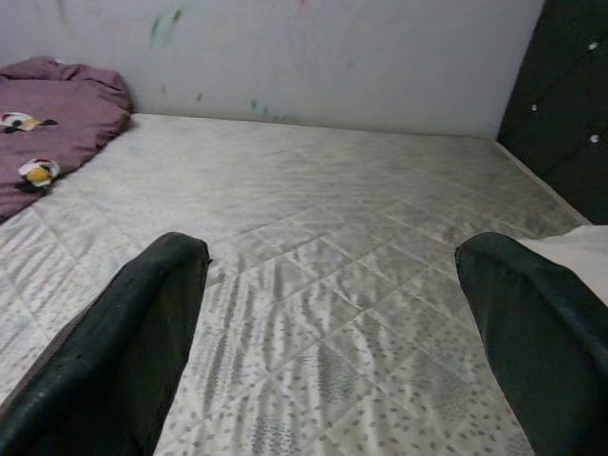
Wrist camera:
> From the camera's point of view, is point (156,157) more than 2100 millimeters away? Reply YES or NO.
NO.
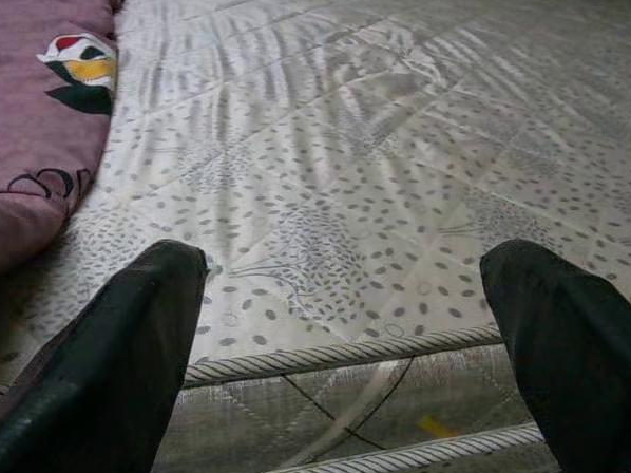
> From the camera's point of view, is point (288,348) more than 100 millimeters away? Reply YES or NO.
YES.
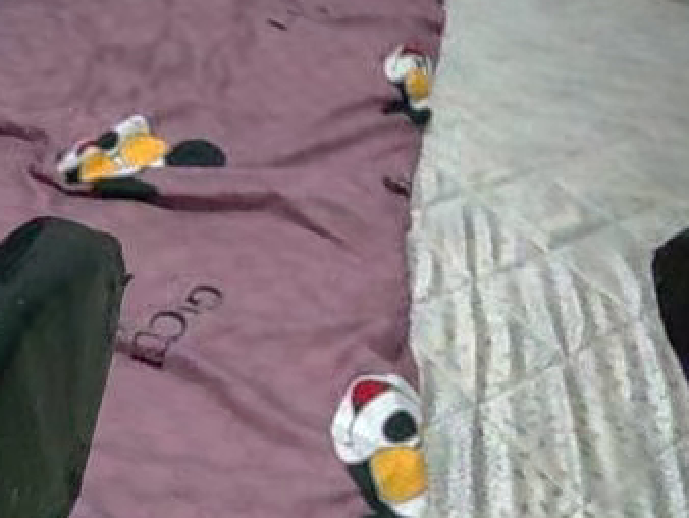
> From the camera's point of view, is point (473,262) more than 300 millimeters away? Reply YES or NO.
YES.
